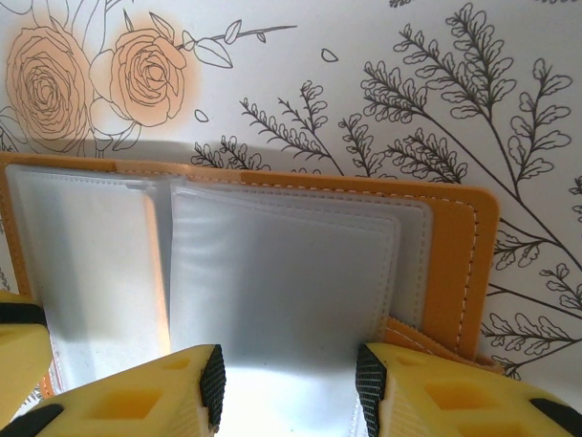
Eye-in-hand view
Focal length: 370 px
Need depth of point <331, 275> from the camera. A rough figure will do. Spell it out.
Nine centimetres.

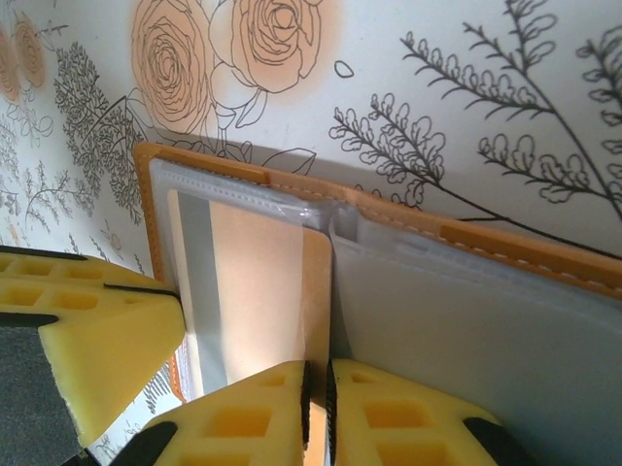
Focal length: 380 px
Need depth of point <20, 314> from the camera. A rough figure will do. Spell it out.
Nine centimetres.

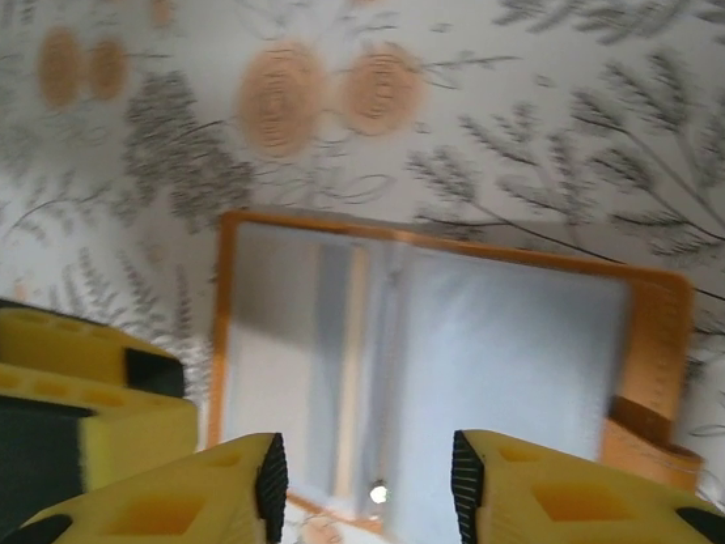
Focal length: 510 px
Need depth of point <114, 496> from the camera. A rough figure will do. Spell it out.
Seven centimetres.

